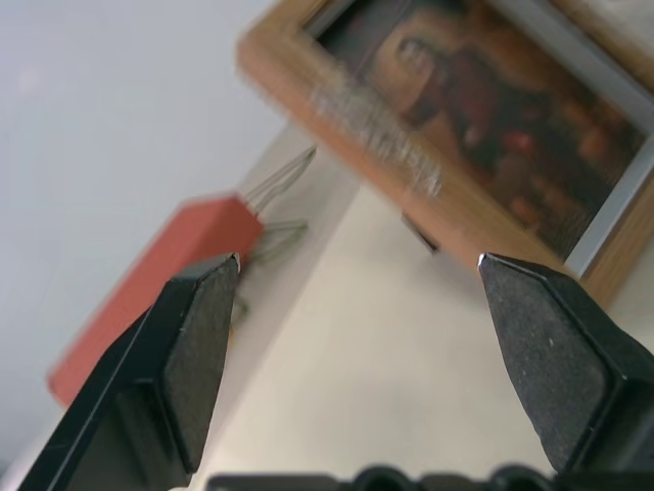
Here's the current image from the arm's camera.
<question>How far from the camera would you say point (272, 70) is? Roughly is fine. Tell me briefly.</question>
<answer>Point (272, 70) sits 15 cm from the camera.</answer>
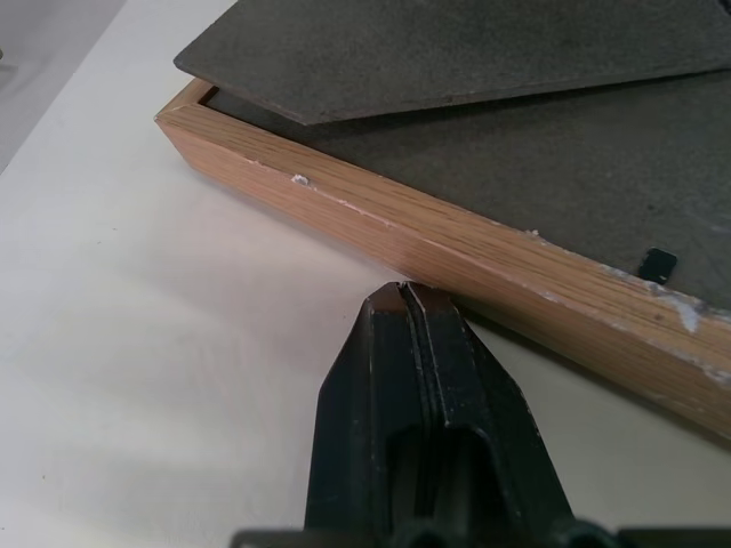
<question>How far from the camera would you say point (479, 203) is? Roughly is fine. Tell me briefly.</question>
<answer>Point (479, 203) sits 9 cm from the camera.</answer>
